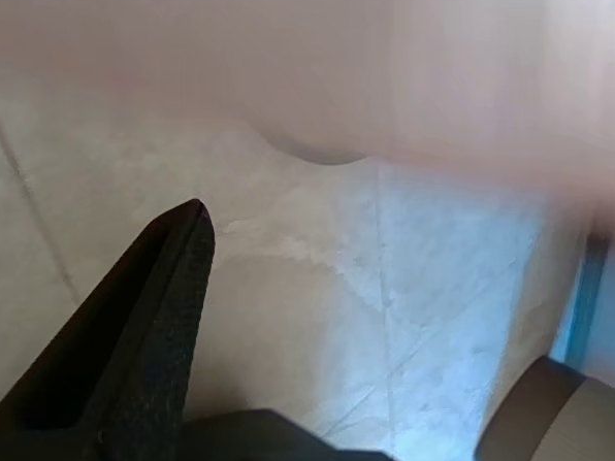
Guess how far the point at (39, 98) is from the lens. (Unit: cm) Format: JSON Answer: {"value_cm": 42.7}
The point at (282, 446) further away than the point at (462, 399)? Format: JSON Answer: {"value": false}
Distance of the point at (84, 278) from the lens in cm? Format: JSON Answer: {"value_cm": 48.9}
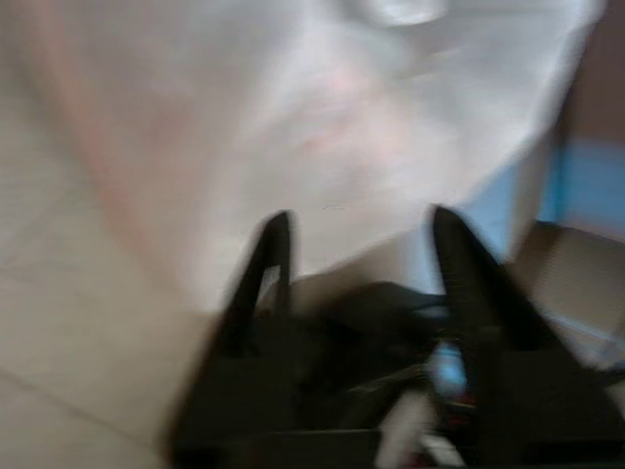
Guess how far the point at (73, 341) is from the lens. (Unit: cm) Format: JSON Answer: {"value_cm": 43.9}
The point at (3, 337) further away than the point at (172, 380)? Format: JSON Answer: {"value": false}
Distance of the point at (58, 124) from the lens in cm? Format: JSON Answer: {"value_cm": 37.3}
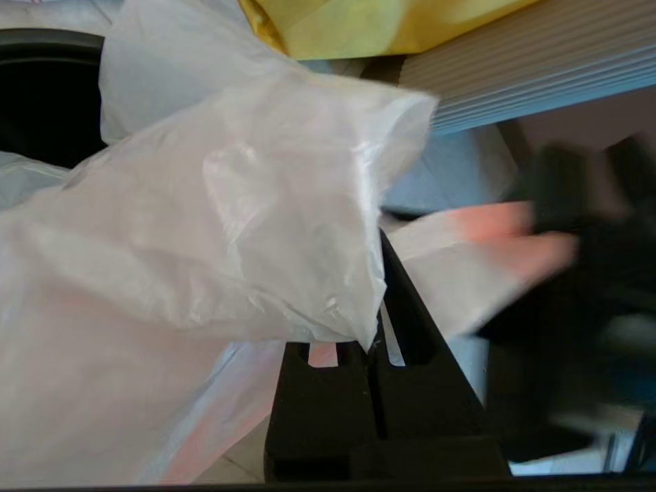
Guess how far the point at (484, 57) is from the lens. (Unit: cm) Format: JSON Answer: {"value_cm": 54.1}
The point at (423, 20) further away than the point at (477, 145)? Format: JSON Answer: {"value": false}
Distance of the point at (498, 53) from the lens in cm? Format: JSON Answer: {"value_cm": 52.7}
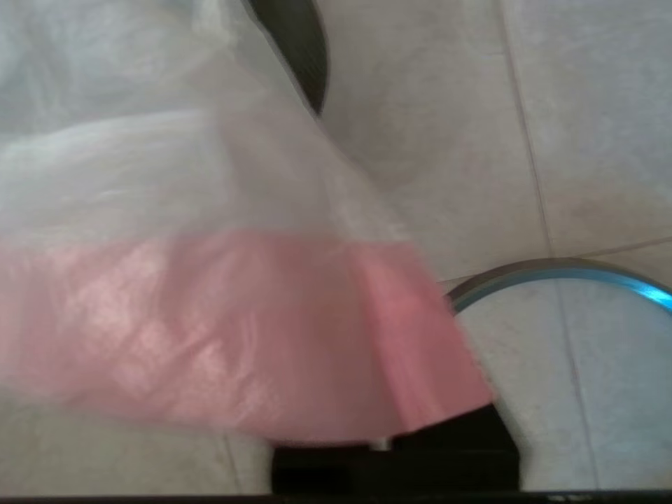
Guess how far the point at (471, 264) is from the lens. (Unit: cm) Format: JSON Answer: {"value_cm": 34.3}
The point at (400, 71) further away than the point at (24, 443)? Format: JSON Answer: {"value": false}
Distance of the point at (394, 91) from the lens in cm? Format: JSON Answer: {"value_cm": 33.0}
